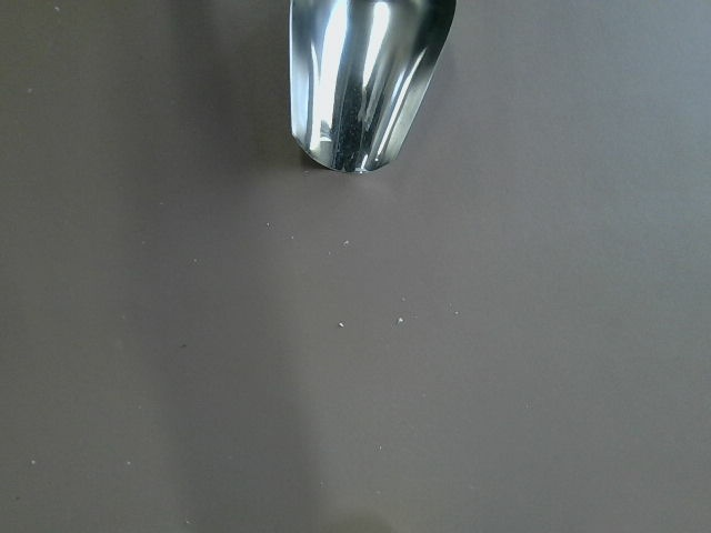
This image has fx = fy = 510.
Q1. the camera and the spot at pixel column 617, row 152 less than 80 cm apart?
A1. yes

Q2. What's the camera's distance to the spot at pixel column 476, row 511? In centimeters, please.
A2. 34.6 cm

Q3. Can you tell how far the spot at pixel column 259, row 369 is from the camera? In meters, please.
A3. 0.343 m

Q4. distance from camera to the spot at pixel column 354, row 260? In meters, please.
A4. 0.341 m

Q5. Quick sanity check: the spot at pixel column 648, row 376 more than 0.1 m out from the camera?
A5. yes

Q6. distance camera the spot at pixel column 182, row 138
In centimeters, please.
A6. 33.9 cm

